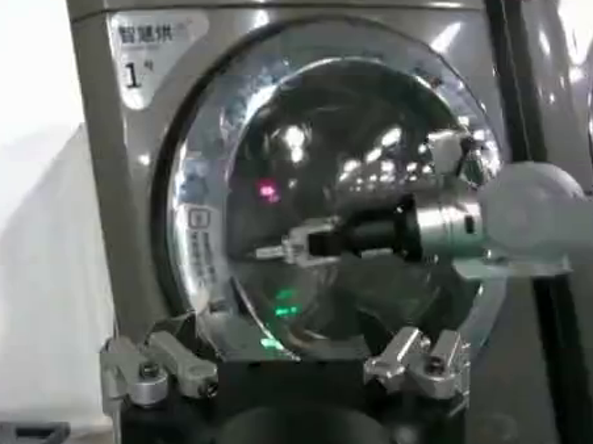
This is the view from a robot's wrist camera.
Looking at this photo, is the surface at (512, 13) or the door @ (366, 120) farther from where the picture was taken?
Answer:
surface at (512, 13)
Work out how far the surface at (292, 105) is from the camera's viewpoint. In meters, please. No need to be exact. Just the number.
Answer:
0.62
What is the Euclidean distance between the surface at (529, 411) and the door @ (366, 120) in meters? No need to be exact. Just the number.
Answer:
0.56
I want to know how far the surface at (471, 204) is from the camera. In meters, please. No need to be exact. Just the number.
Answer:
0.49
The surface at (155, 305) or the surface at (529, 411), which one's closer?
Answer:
surface at (155, 305)
